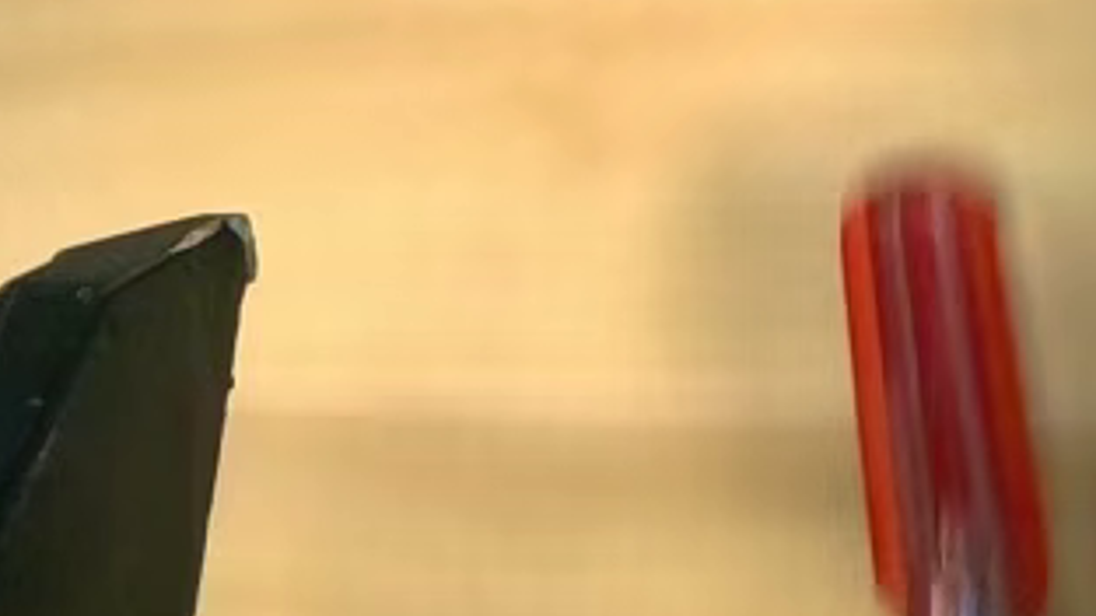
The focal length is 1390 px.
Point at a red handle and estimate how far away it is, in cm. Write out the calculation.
Pixel: (950, 456)
Edges: (865, 517), (1042, 497)
Size in pixels = √((1042 − 865)² + (517 − 497)²) = 178 px
True size ≈ 2.3 cm
Depth = focal length × true size ÷ size in pixels = 1390 × 2.3 ÷ 178 = 18.0 cm
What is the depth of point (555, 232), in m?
0.24
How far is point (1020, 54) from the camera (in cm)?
23.2
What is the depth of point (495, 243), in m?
0.24
